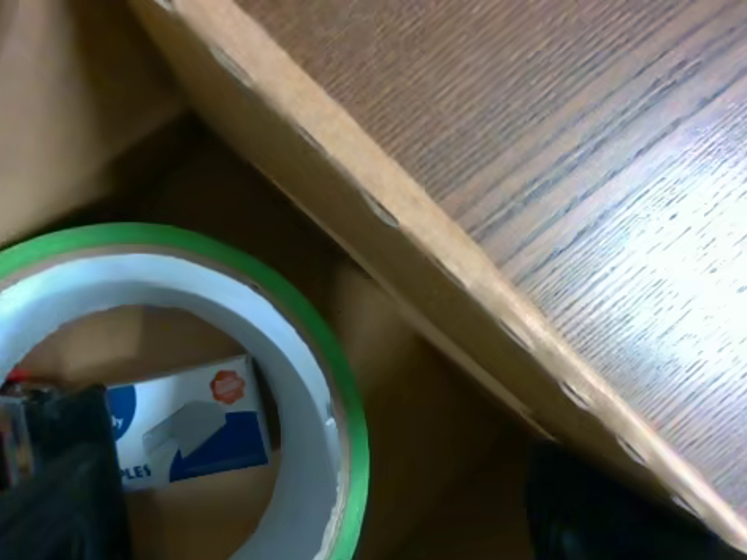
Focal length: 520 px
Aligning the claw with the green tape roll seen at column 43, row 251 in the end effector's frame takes 5.1 cm to the left and 3.6 cm up.
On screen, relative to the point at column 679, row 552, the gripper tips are higher.
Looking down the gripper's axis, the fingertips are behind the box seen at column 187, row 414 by 3.0 cm.
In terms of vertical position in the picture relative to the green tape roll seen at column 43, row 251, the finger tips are further down.
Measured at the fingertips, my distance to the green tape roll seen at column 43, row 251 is 6.5 cm.
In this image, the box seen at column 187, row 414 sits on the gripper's left.
